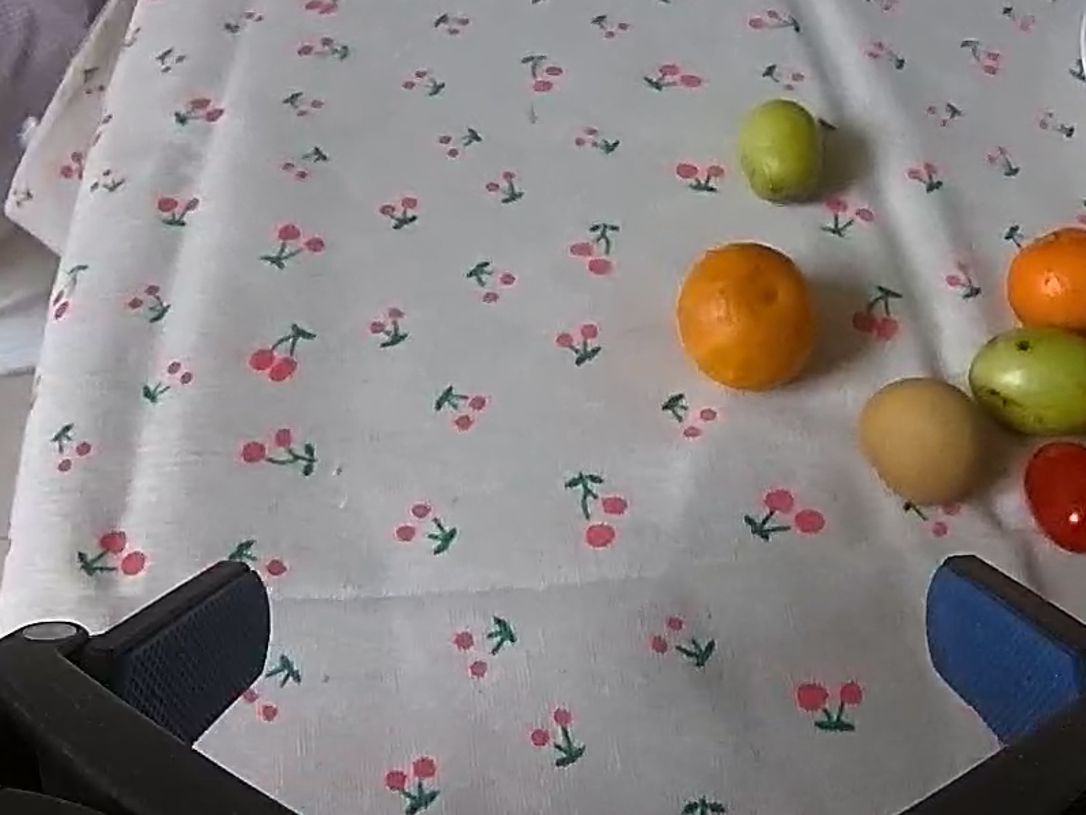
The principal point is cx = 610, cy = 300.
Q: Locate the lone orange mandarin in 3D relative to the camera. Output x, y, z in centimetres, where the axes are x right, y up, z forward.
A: (3.3, 0.1, 23.4)
